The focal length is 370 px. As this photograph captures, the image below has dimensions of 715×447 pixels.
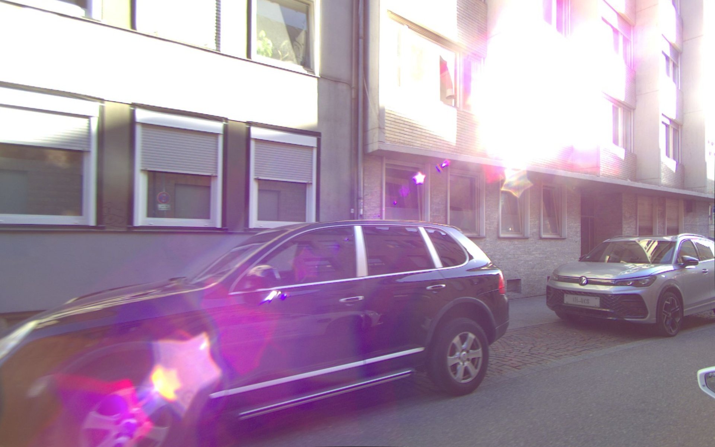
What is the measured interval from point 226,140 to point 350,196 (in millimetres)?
2310

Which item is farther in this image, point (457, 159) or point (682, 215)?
point (682, 215)

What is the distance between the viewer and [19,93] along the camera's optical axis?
453 cm

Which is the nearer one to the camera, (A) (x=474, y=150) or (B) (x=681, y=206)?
(A) (x=474, y=150)

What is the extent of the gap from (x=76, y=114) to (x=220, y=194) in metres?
2.02

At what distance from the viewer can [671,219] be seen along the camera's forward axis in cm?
1419

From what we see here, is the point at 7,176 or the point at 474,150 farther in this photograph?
the point at 7,176

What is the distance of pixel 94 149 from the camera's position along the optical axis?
4879mm

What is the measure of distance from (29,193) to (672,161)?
23190 millimetres

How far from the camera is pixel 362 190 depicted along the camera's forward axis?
6.98m

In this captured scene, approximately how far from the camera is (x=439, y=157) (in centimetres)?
761

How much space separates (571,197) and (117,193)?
11405 millimetres

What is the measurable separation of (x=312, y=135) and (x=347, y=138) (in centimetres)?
71

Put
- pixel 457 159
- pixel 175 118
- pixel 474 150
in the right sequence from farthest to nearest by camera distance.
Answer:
pixel 474 150 → pixel 457 159 → pixel 175 118

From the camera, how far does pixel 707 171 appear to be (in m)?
15.0

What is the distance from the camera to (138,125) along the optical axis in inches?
204

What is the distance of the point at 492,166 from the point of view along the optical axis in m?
8.61

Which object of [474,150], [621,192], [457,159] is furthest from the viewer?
[621,192]

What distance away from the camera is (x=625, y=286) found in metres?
5.82

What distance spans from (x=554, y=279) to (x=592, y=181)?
18.4 feet

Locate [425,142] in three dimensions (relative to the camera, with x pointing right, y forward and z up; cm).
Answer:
(135, 768, 169)

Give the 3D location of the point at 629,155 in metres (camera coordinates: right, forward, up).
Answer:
(9.05, 12.33, 2.27)

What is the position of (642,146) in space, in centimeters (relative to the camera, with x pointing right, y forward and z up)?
(933, 1209, 254)
